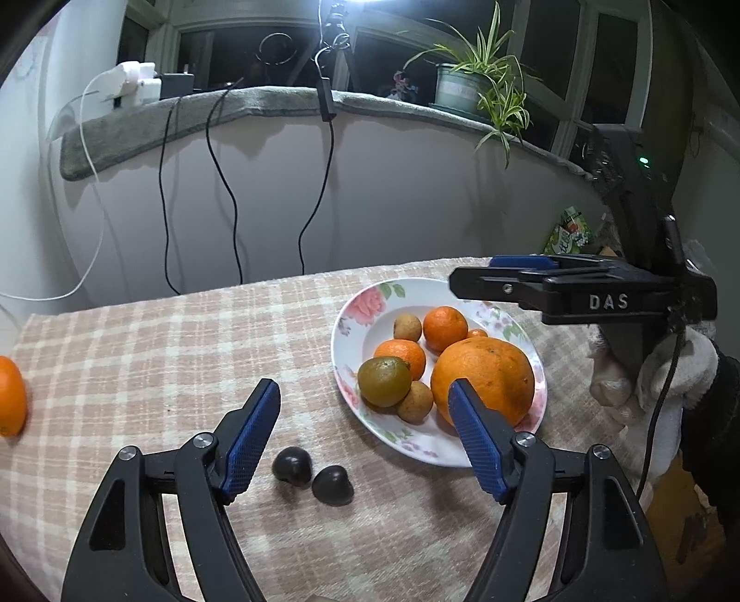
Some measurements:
### Taking the green-brown fruit @ 384,379 as the reference, is the green packet farther or closer from the camera's point of view?
[A] closer
[B] farther
[B]

### To get to the green packet, must the plate @ 366,318 move right or left in the picture?
[A] left
[B] right
[B]

### Which side of the image should the orange @ 497,368 move toward to become horizontally centred?
[A] left
[B] right
[A]

### In terms of the image's left and right, which way does the orange @ 497,368 go to reach the green-brown fruit @ 384,379?
[A] right
[B] left
[B]

### The green packet is fixed in place. Closer to the camera or farther from it: which way does the orange @ 497,368 have to go to reach it?
[A] closer
[B] farther
[B]

### Is the green-brown fruit @ 384,379 too big across to fit between gripper fingers set to 2 centimetres?
[A] Yes
[B] No
[A]

### With the orange @ 497,368 as the fixed target, is the green packet moved down or up in the image?
[A] down
[B] up
[A]

### If the orange @ 497,368 is the reference, is the plate @ 366,318 closer to the camera or farther away?
[A] closer
[B] farther
[B]

